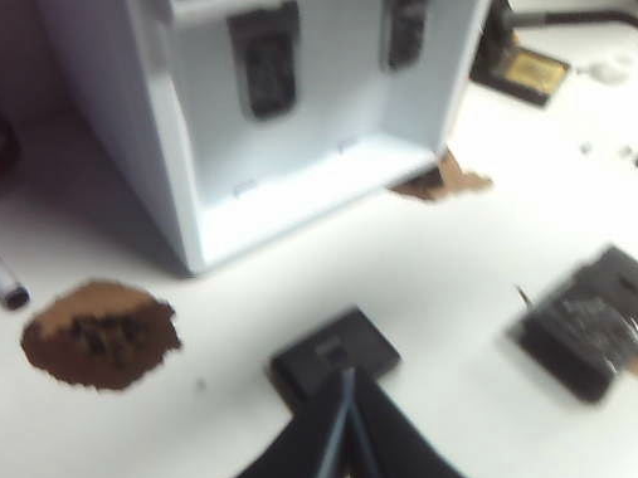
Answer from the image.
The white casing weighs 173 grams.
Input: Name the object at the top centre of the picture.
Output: A white open-fronted casing
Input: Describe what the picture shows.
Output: A blurry view of a white surface with a white open casing, several small black box-like objects and brown patches, with a dark gripper at the bottom edge.
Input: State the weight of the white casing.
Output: The white casing weighs 173 grams.
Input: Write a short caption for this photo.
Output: White casing and black parts on a table
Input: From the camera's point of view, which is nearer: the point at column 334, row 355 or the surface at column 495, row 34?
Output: The point at column 334, row 355.
